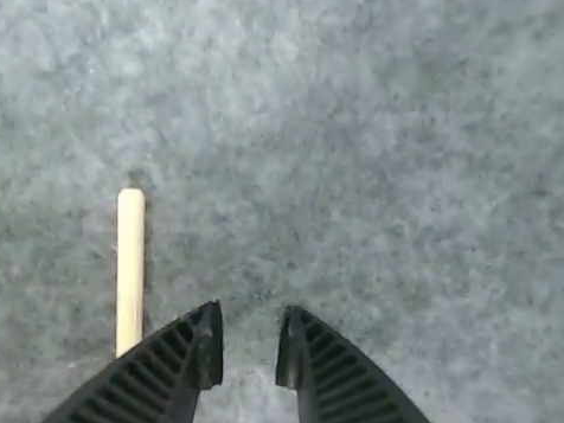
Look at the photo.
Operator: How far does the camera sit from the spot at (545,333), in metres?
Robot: 0.116
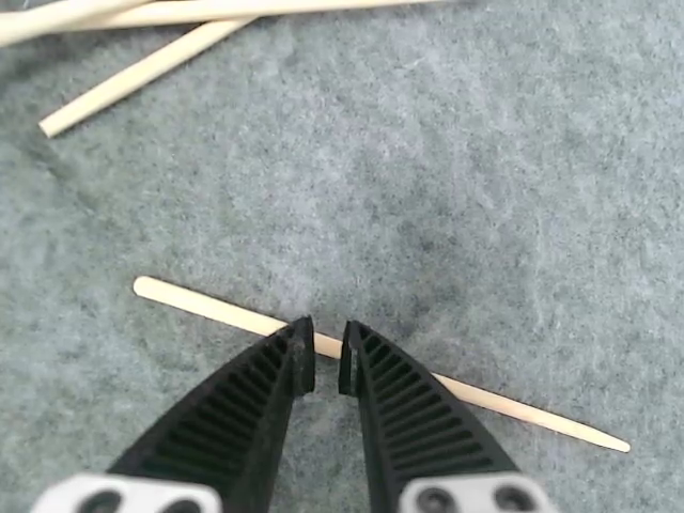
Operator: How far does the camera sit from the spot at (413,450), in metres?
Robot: 0.086
